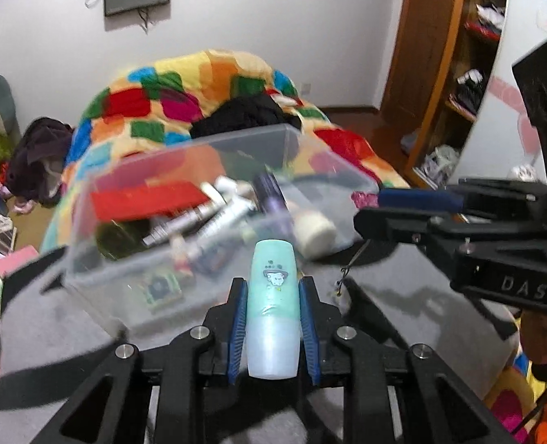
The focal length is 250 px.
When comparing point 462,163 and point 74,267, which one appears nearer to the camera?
point 74,267

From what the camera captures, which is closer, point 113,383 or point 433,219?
point 113,383

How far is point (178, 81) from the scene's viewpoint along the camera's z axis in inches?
27.39

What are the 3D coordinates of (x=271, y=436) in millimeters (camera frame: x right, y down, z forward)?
(-1, 138, 118)

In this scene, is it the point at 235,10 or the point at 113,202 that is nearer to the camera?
the point at 113,202

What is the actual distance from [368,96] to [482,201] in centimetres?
253.4

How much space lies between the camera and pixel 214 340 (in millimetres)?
76

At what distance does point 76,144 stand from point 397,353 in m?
0.827

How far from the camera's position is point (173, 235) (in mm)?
222

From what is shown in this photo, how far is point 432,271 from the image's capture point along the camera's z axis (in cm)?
23.1

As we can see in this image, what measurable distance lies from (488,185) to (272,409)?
21.2cm

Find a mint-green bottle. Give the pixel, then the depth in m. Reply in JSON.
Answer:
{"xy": [273, 306], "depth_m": 0.105}

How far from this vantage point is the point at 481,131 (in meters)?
0.873

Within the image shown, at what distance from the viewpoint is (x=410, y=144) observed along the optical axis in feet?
5.330

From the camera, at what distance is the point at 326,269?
0.755ft

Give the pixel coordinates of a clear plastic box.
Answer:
(201,219)

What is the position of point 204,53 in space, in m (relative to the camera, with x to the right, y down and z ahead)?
(-0.242, -0.592, 0.718)

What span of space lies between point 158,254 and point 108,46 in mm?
1654

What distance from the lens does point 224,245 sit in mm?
163

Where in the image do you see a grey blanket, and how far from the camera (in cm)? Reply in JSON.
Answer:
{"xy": [397, 285], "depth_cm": 21.9}
